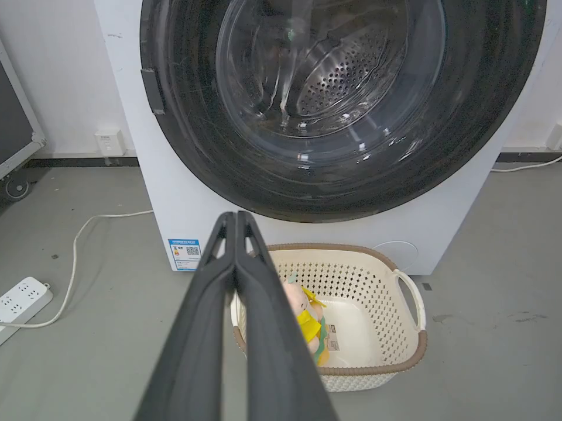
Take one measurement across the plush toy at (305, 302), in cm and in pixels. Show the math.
Real span ≈ 17.4 cm
Edge pixels: (293, 272), (328, 356)
Span in the image = √((328 − 293)² + (356 − 272)²) = 91 px
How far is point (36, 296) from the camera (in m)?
0.674
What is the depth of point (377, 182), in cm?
45.1
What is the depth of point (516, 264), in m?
0.687
